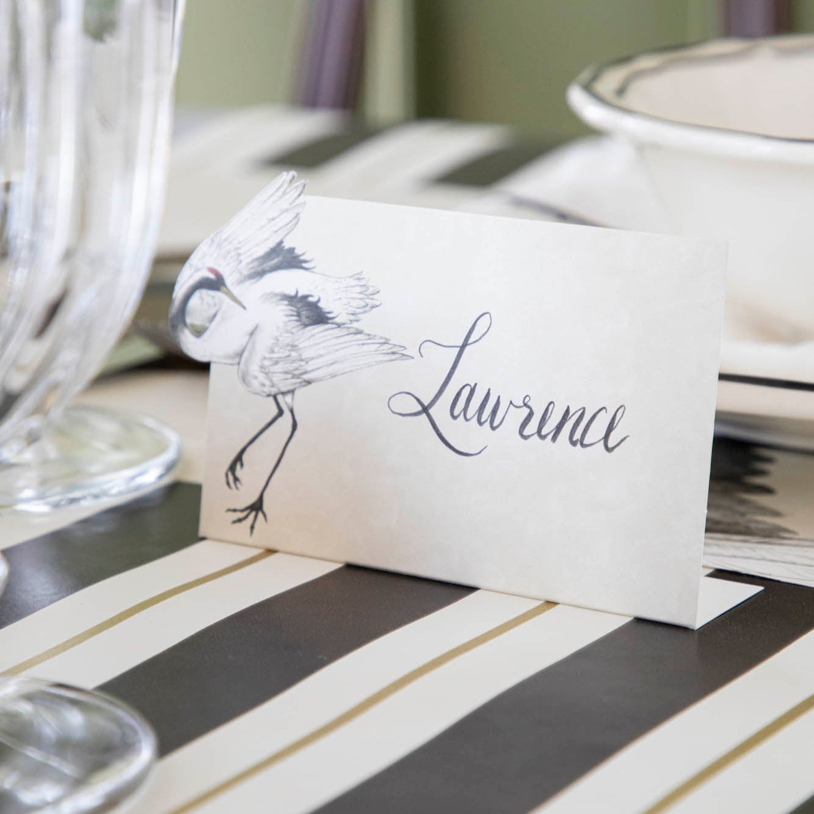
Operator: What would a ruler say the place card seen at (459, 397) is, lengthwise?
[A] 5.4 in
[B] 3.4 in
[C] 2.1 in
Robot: [B]
